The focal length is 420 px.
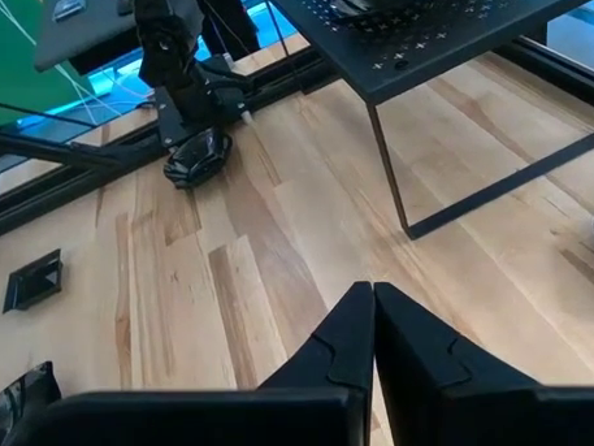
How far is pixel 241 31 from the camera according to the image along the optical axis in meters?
1.00

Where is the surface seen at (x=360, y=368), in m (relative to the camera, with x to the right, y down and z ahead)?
(0.010, 0.022, 0.062)

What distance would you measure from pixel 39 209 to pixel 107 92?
9.013 ft

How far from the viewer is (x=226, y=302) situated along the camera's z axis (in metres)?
0.39

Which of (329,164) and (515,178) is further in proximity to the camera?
(329,164)

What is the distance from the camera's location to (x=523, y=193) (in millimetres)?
351

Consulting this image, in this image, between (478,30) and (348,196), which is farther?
(348,196)

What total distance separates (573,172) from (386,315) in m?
0.35

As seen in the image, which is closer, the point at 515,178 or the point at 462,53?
the point at 462,53

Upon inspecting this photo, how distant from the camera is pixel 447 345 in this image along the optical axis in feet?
0.22

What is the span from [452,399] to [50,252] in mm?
553

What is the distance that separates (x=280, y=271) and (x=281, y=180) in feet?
0.42

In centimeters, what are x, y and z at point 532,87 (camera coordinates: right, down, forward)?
(25.6, -14.7, 43.6)

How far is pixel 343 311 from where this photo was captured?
0.09 m

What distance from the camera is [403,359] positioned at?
7.2 cm

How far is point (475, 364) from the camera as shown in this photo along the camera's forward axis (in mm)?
61

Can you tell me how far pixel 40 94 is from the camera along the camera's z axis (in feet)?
10.04

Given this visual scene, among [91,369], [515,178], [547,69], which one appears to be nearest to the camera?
[515,178]

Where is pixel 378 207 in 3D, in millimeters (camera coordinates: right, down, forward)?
(79, -15, 400)

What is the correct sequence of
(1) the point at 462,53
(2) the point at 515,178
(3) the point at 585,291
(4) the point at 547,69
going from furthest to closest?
(4) the point at 547,69, (2) the point at 515,178, (3) the point at 585,291, (1) the point at 462,53

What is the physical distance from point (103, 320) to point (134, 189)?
0.659 feet

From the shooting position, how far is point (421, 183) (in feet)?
1.31

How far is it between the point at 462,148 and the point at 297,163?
183 millimetres
